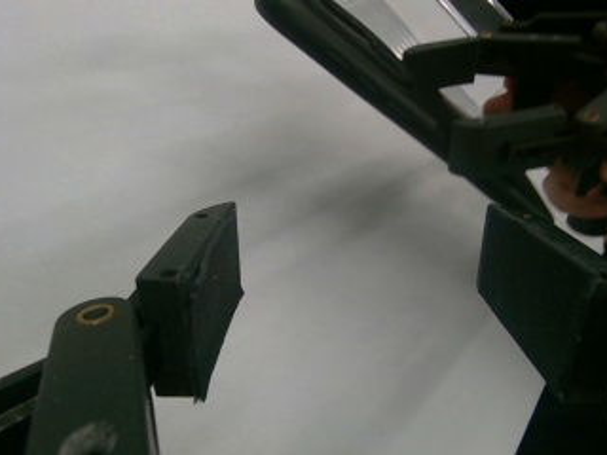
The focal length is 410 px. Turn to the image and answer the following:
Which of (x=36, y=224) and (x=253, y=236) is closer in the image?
(x=36, y=224)

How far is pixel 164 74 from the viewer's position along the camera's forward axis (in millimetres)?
241

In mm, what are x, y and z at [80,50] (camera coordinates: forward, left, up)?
(223, 119, 95)

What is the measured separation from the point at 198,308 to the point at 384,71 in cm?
10.6

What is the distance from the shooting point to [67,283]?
0.17 metres

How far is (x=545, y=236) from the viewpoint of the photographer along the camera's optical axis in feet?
0.27

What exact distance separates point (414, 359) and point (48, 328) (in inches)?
6.95

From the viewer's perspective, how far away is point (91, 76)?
0.715 feet

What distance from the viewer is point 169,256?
0.08 metres

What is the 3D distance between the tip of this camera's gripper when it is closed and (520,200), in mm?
101

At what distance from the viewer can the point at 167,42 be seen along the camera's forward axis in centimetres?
25.5

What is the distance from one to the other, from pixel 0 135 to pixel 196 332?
6.54 inches

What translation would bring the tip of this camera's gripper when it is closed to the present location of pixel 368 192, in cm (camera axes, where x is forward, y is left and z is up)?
(16.3, -3.0, 2.5)

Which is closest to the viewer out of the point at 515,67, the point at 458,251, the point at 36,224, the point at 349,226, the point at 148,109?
the point at 36,224

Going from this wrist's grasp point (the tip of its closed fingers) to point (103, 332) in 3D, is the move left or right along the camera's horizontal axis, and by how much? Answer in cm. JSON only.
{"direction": "left", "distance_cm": 4.5}

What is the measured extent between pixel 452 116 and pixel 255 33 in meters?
0.20

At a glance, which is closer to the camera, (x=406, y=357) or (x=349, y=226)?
(x=406, y=357)

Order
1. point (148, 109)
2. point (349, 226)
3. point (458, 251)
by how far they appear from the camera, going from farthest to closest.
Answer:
point (458, 251) → point (349, 226) → point (148, 109)

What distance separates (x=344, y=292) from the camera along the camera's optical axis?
0.743ft

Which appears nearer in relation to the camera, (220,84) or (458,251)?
(220,84)

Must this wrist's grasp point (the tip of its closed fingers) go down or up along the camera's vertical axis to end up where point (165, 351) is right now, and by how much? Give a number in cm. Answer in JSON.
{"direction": "down", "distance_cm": 2.0}

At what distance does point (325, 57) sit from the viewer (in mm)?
138

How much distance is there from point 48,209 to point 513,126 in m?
0.19

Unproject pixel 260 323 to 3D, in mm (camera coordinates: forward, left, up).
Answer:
(196, 20, -45)

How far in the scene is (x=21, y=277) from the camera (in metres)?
0.16

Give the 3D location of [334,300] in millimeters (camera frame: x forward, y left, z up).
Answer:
(222, -17, -39)

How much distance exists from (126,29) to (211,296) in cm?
22.4
